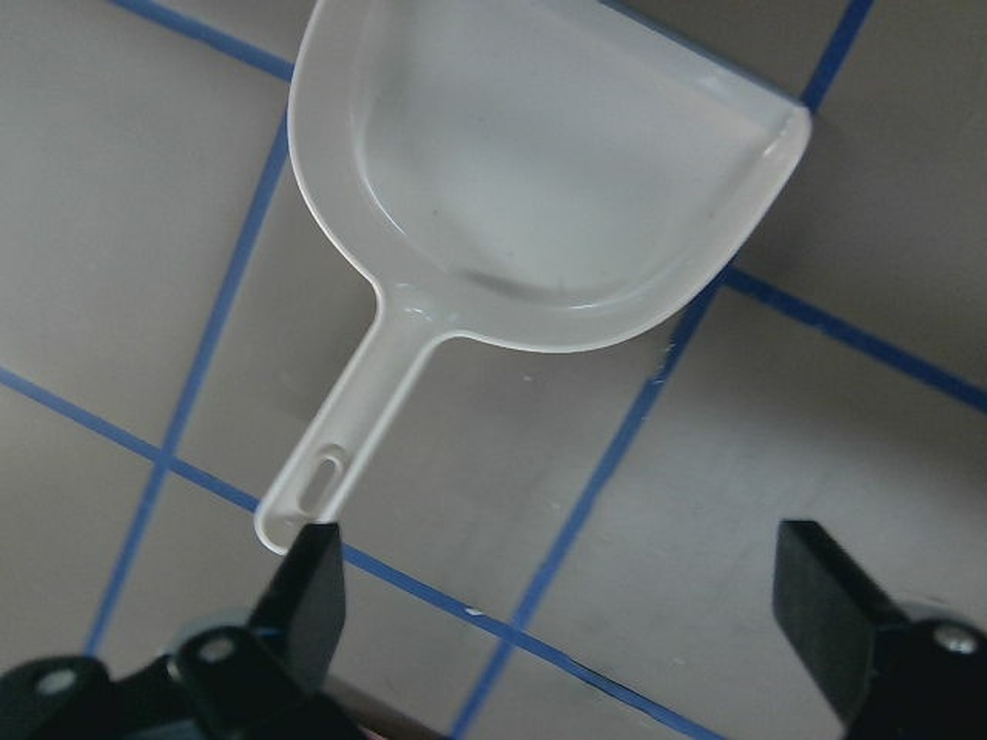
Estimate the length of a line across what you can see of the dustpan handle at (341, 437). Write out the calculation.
Physical size ≈ 14.2 cm
Edge pixels: (274, 549), (423, 302)
Size in the image = sqrt((423 - 274)^2 + (549 - 302)^2) = 288 px
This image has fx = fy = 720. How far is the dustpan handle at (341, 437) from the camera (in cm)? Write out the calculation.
Distance = focal length * physical size / size in the image = 720 * 14.2 / 288 = 35.5 cm
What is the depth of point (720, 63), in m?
0.342
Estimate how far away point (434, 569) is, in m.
0.427
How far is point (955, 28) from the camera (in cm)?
33.3
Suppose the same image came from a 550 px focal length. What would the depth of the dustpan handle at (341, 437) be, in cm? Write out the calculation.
Distance = focal length * physical size / size in the image = 550 * 14.2 / 288 = 27.1 cm
